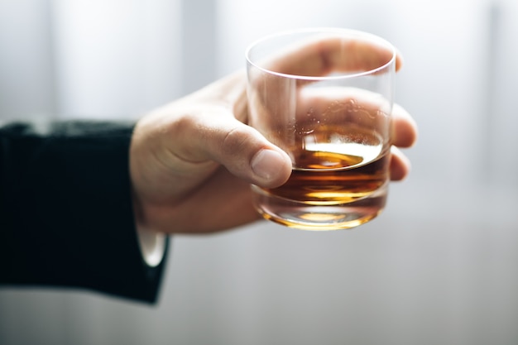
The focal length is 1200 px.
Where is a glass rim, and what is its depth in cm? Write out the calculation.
Pixel: (316, 32)
Edge pixels: (245, 52), (395, 52)
Span in pixels = 395 - 245 = 150 px
Real span ≈ 8.3 cm
Distance from the camera = focal length · real span / span in pixels = 1200 · 8.3 / 150 = 66.4 cm
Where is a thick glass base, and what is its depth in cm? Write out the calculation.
Pixel: (320, 212)
Edge pixels: (256, 207), (381, 210)
Span in pixels = √((381 - 256)² + (210 - 207)²) = 125 px
Real span ≈ 6.8 cm
Distance from the camera = focal length · real span / span in pixels = 1200 · 6.8 / 125 = 65.3 cm
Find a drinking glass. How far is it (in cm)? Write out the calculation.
Pixel: (323, 124)
Edge pixels: (317, 28), (332, 228)
Span in pixels = √((332 - 317)² + (228 - 28)²) = 201 px
Real span ≈ 10.5 cm
Distance from the camera = focal length · real span / span in pixels = 1200 · 10.5 / 201 = 62.7 cm
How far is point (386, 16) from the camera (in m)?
0.935
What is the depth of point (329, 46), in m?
0.698
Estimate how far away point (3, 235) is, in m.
0.808
